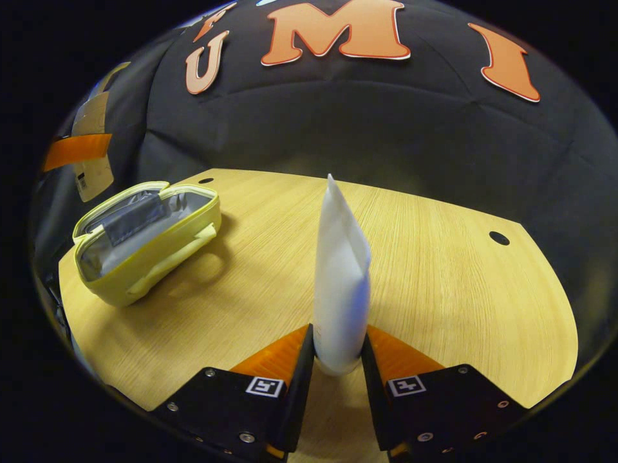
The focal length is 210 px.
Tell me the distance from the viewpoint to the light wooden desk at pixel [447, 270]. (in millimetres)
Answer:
246 millimetres
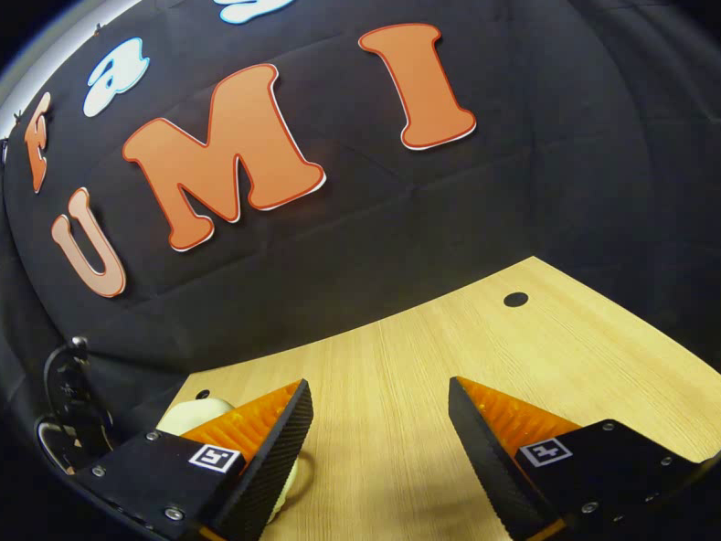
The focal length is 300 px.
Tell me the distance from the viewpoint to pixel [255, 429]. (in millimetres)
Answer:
97 millimetres
